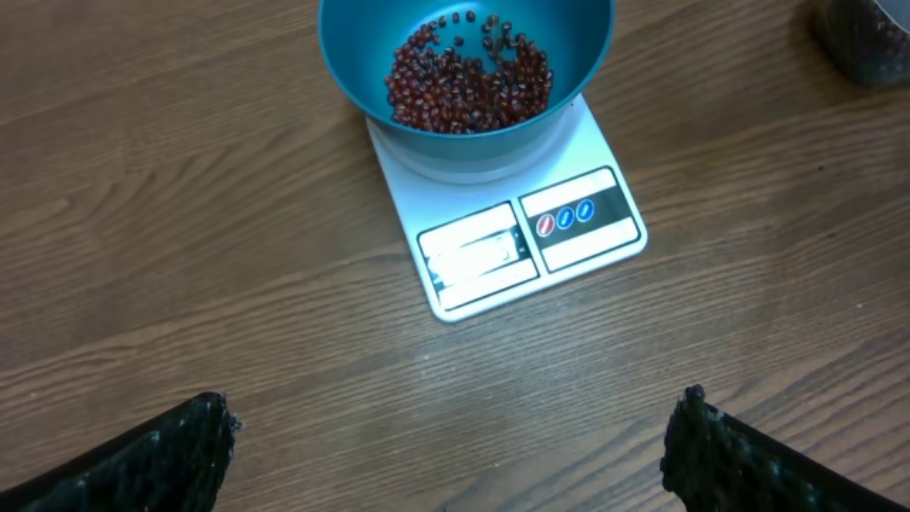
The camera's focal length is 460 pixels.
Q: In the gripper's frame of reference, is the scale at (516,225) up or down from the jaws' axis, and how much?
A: 1.7 inches down
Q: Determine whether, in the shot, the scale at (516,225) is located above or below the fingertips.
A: Above
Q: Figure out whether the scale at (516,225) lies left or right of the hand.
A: Right
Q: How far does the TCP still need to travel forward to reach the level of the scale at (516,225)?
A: 8.4 inches
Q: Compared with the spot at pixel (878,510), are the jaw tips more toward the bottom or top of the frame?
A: Top
